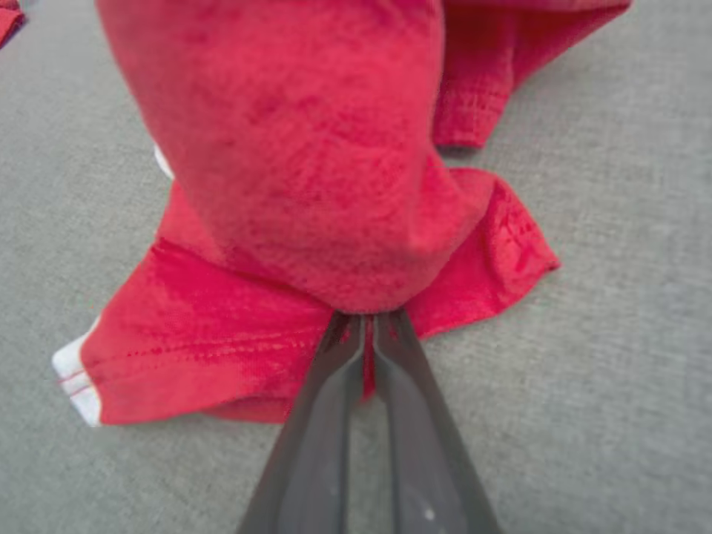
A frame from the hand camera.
Of the point at <58, 18> and the point at <19, 499>, the camera is farther from the point at <58, 18>.
From the viewpoint of this photo, the point at <277, 289> is 10.6cm away.
In this image, the point at <52, 335> is behind the point at <50, 473> by roughly 2.1cm.
Judging by eye, the point at <201, 510> is 10.0cm from the camera.
The camera is separated from the point at <199, 495> by 10.2cm.
